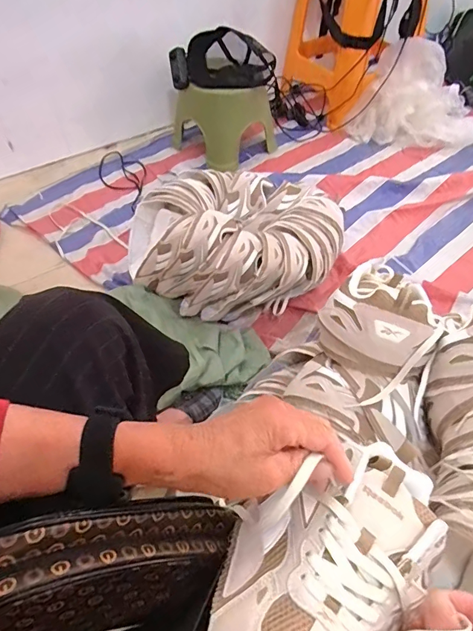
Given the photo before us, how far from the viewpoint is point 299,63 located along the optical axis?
1.605 meters

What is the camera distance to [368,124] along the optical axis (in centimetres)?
146.2

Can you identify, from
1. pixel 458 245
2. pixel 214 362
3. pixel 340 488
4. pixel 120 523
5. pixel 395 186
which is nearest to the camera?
pixel 120 523

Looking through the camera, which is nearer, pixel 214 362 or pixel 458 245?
pixel 214 362

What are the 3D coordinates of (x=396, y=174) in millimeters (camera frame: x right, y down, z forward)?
(531, -467, 1394)

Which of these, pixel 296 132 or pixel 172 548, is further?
pixel 296 132

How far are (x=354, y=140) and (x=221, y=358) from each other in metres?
1.055

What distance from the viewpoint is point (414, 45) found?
1.341 m

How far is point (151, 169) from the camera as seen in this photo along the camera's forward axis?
145.0cm

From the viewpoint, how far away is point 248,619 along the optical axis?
26.6cm

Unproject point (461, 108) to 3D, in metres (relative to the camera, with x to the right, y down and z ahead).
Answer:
(0.890, -0.817, 1.663)

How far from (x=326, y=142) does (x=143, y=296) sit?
3.093 feet

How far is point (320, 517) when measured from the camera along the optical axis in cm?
31.1

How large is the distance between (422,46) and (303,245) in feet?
3.055

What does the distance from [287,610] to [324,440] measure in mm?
110

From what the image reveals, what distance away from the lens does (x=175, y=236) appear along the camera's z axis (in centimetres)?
90.3

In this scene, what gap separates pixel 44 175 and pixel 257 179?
3.093 ft

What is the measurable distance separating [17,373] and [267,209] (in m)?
0.820

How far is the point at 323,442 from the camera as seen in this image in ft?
0.977

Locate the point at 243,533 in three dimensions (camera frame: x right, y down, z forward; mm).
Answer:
(5, 168, 324)

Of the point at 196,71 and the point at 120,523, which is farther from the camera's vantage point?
the point at 196,71

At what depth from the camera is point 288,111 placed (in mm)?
1640

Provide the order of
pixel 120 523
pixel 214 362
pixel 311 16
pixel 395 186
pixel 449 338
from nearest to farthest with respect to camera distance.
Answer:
1. pixel 120 523
2. pixel 449 338
3. pixel 214 362
4. pixel 395 186
5. pixel 311 16
